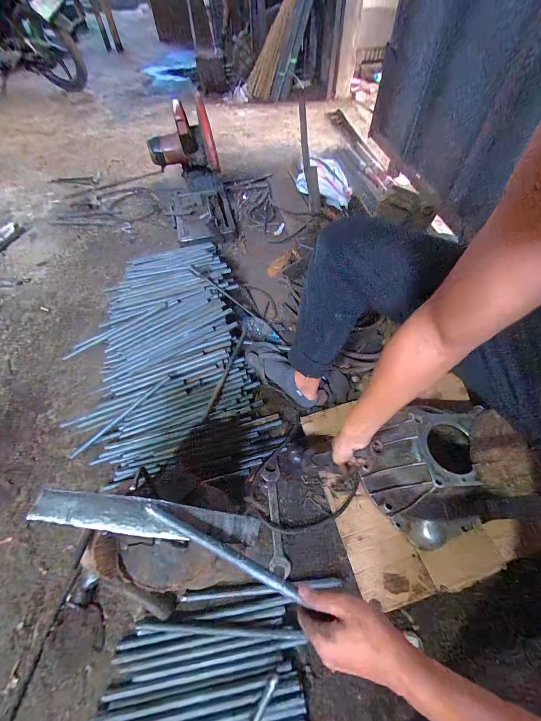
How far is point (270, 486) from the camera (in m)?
0.681
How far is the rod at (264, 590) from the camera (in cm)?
60.8
